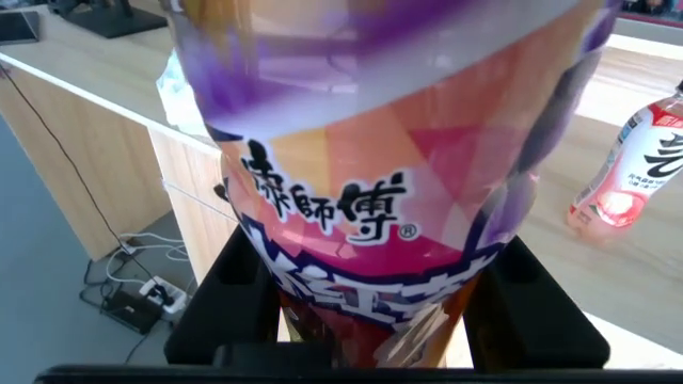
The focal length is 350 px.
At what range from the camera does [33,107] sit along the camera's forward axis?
1.051m

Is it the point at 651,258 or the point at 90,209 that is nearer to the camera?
the point at 651,258

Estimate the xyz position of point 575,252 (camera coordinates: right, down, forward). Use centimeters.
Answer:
(26.2, 6.6, 38.8)

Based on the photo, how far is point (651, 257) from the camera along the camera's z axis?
0.389 meters

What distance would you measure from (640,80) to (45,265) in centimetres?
193.7

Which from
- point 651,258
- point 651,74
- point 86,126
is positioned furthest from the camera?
point 86,126

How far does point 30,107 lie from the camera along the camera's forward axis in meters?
1.044

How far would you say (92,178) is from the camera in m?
1.280

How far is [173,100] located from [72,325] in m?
1.222

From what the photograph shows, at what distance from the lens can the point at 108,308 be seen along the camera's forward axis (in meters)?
1.250

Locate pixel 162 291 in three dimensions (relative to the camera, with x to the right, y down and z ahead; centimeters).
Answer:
(-67.4, 37.3, 130.4)

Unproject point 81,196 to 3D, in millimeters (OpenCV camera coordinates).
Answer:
(-964, 14, 1278)

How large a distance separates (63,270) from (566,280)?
5.569ft

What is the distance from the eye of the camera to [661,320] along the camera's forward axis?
33.0cm

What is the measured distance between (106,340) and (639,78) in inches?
63.52

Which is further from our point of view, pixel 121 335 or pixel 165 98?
pixel 121 335

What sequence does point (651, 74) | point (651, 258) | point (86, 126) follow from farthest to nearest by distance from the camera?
1. point (86, 126)
2. point (651, 74)
3. point (651, 258)

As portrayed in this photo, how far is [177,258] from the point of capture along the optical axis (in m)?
1.448

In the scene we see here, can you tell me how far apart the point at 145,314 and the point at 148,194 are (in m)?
0.524

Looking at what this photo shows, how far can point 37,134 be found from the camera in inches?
42.89

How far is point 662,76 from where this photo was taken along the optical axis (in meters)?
0.568

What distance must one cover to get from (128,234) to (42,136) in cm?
54.0

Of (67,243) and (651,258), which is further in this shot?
(67,243)
